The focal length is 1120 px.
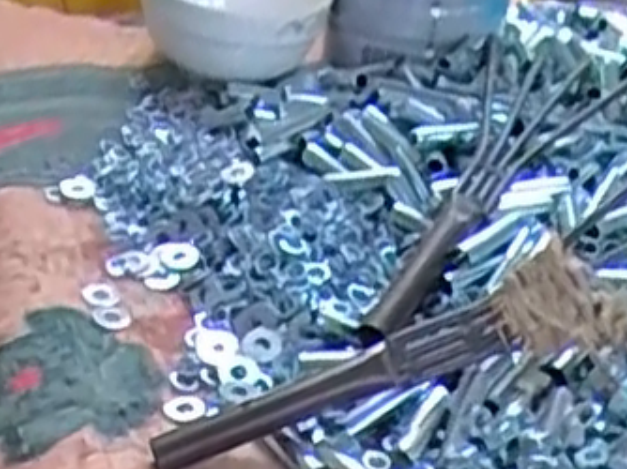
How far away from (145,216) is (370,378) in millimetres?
186

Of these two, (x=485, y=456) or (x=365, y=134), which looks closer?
(x=485, y=456)

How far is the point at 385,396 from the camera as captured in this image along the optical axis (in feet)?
1.59

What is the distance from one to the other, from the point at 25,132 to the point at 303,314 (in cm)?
22.9

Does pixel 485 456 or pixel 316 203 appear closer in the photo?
pixel 485 456

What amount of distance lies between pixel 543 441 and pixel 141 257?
0.23 m

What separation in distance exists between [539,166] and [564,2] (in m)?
0.32

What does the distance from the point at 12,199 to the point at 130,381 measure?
0.15 metres

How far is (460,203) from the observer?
0.59 meters

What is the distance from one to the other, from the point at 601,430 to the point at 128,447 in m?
0.20

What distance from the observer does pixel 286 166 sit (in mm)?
643

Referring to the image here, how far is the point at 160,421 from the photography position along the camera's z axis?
1.578ft

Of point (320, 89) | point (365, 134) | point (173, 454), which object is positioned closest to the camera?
point (173, 454)

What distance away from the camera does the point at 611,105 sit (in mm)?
706

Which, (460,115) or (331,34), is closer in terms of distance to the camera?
(460,115)

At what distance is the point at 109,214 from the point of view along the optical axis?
61.6cm

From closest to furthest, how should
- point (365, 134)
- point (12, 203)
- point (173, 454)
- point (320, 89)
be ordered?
point (173, 454), point (12, 203), point (365, 134), point (320, 89)

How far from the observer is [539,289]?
19.83 inches

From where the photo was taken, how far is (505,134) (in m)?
0.64

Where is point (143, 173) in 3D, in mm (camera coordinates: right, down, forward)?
(-97, -35, 635)

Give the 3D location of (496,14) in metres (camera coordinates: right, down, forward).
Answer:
(0.124, -0.150, 0.777)

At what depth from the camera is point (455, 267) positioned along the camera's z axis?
55.6cm

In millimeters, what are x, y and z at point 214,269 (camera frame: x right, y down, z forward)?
(-50, 18, 570)
